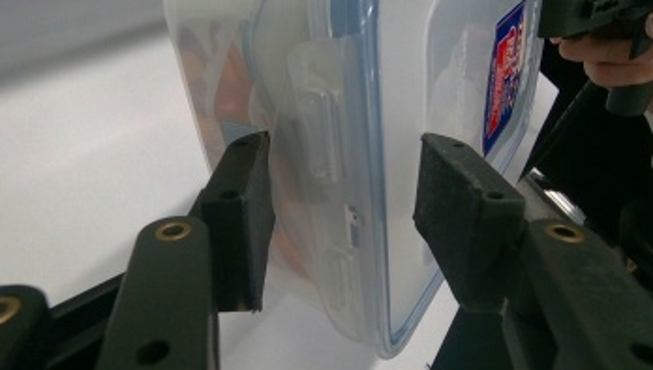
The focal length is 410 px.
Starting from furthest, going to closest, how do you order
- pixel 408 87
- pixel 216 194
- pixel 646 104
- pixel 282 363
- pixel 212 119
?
pixel 646 104
pixel 282 363
pixel 212 119
pixel 408 87
pixel 216 194

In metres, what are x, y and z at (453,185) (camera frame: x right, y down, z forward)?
(0.029, 0.000, 0.093)

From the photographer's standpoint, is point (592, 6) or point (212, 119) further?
point (592, 6)

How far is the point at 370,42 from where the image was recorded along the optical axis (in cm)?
9.0

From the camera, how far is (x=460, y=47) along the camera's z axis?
0.501 ft

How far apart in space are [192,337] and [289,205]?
8.4 centimetres

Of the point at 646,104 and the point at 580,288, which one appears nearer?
the point at 580,288

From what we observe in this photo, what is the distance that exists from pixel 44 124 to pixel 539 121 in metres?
0.43

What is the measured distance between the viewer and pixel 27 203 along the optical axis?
158 mm

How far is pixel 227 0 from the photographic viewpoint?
0.364 ft

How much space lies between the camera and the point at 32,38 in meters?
0.19

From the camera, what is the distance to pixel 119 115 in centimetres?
19.7

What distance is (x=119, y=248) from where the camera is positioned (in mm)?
168

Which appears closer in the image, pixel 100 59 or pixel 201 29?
pixel 201 29

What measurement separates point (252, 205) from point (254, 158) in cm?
1.5

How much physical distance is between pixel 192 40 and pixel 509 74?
152 mm

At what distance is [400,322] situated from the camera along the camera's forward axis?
0.15 metres

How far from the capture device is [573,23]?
7.93 inches

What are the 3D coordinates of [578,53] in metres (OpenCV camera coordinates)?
(0.165, -0.086, 0.266)

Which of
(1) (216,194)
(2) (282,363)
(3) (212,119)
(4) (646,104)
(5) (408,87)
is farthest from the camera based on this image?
(4) (646,104)

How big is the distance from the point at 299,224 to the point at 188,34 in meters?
0.07

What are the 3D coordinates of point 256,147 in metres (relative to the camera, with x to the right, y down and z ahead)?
(-0.018, -0.010, 0.103)

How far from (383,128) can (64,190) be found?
14.2 centimetres
